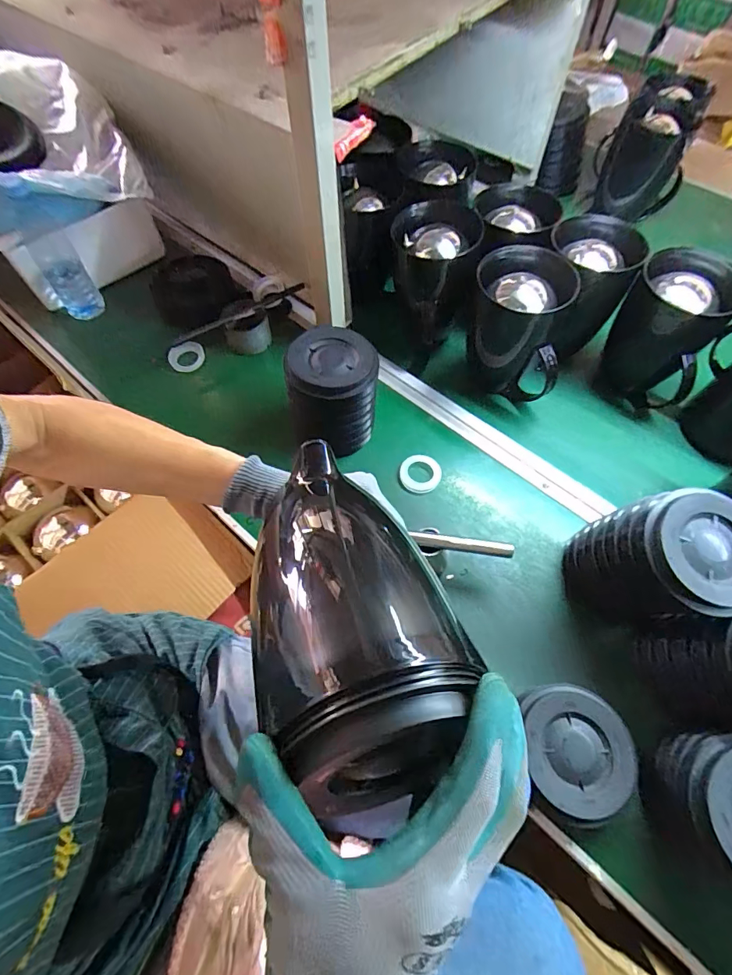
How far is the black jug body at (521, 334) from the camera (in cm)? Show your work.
Edges: (542, 247), (503, 397)
Actual size ≈ 22.8 cm
Apparent size = sqrt((542 - 503)^2 + (397 - 247)^2) = 155 px
Focal length ≈ 450 px
Depth = focal length * actual size / apparent size = 450 * 22.8 / 155 = 66.2 cm
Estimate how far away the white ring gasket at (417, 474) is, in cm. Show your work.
Edges: (398, 474), (442, 474)
Actual size ≈ 6.4 cm
Apparent size = 442 - 398 = 44 px
Depth = focal length * actual size / apparent size = 450 * 6.4 / 44 = 65.5 cm
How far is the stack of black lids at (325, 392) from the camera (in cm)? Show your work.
Edges: (336, 326), (336, 457)
Actual size ≈ 18.3 cm
Apparent size = 457 - 326 = 131 px
Depth = focal length * actual size / apparent size = 450 * 18.3 / 131 = 62.9 cm
